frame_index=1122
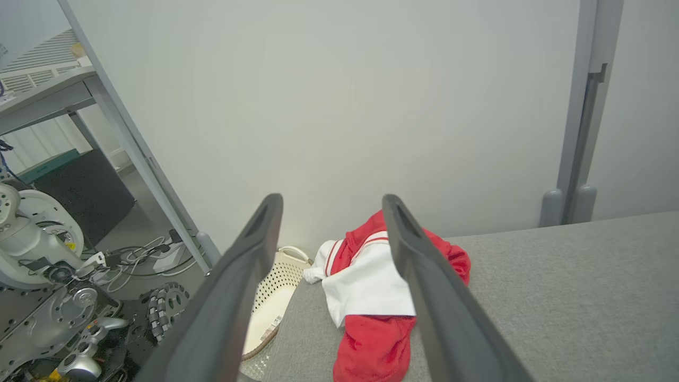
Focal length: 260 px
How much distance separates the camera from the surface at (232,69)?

About 553 mm.

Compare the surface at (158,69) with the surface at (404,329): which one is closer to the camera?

The surface at (404,329).

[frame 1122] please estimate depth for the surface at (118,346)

627 mm or so.

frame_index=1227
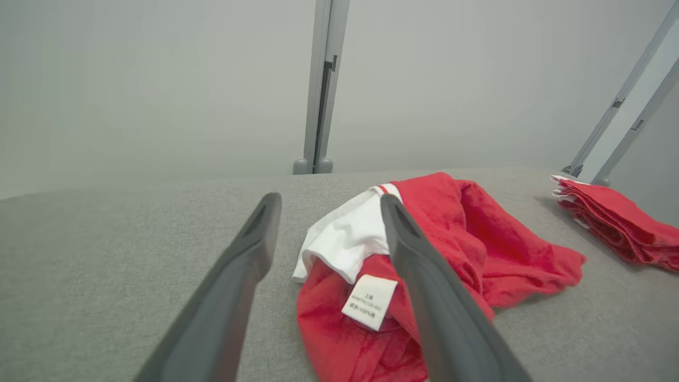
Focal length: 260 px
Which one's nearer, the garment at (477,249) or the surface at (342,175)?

I'd say the garment at (477,249).

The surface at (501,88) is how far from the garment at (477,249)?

Approximately 712 mm.

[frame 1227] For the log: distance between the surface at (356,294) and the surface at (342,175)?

266 mm

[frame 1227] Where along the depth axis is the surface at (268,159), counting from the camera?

I'd estimate 671 mm.

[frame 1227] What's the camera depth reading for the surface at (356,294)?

It's about 168 mm away.

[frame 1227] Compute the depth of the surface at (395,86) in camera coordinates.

Depth: 652 mm.

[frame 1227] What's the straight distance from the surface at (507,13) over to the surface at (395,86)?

Close to 322 mm.

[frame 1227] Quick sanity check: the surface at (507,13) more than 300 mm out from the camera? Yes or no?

Yes.

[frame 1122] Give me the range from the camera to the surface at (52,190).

1199 mm.

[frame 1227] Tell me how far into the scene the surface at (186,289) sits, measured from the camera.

Somewhere near 217 mm.

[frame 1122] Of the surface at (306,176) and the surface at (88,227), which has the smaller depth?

It looks like the surface at (306,176) is nearer.

